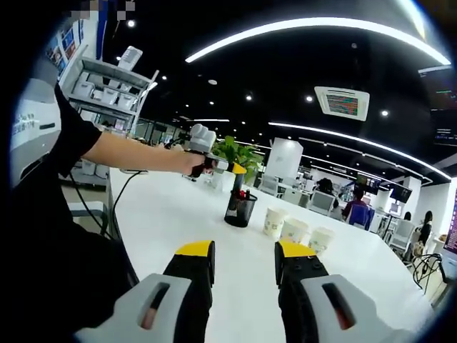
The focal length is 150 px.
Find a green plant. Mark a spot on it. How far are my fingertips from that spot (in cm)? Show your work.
Where the fingertips would meet: at (251, 236), depth ≈ 12.8 cm
Green plant: at (235, 153), depth ≈ 86.8 cm
Forward = object depth - fingertip depth = 86.8 - 12.8 = 74.0 cm
Right of the fingertips ≈ -3.1 cm
Down from the fingertips ≈ -18.1 cm
Straight-line distance = √(forward² + right² + down²) = √(74.0² + (-3.1)² + (-18.1)²) = 76.2 cm
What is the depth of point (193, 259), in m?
0.076
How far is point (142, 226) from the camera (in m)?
0.268
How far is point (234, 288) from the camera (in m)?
0.189
